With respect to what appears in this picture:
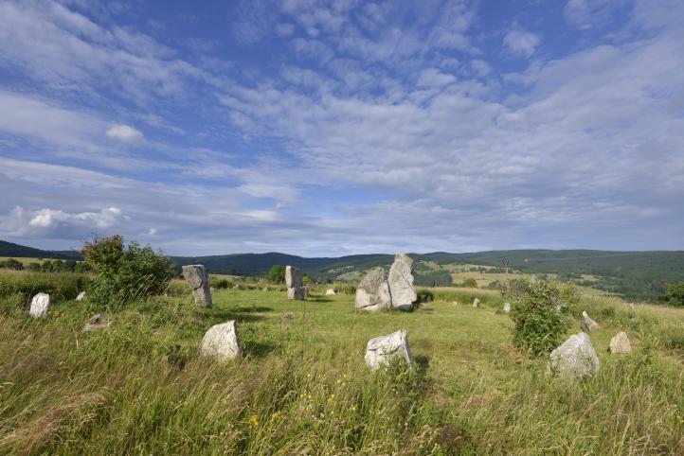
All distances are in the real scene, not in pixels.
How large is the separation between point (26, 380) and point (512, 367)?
9.39m

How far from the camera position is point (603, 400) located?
4.87 m

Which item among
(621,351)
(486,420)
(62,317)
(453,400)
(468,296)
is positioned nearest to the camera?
(486,420)

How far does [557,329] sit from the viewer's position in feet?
32.0

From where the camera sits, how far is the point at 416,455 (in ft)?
10.1

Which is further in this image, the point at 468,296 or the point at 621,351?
the point at 468,296

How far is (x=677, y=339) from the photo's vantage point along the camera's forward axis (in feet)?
41.4

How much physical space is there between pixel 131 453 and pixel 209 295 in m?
16.3

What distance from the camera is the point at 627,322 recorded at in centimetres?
1620

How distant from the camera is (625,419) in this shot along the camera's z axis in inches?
164

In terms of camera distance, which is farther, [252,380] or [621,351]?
[621,351]

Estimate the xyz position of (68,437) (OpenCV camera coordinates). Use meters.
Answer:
(-2.15, 1.65, 2.62)

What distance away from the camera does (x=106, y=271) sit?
37.5 ft

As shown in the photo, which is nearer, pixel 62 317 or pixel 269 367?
pixel 269 367

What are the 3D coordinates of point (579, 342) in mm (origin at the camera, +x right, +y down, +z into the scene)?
(5102, 2475, 7176)

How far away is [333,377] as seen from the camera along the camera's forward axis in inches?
181

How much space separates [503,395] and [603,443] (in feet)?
3.77

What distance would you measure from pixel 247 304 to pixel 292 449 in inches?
680

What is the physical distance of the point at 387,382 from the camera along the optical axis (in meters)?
4.26

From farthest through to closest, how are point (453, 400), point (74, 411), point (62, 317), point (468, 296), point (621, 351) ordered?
1. point (468, 296)
2. point (621, 351)
3. point (62, 317)
4. point (453, 400)
5. point (74, 411)

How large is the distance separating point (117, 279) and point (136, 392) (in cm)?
892

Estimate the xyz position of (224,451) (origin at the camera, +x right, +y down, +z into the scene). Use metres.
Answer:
(-0.94, 1.78, 2.65)

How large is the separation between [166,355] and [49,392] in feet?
4.85
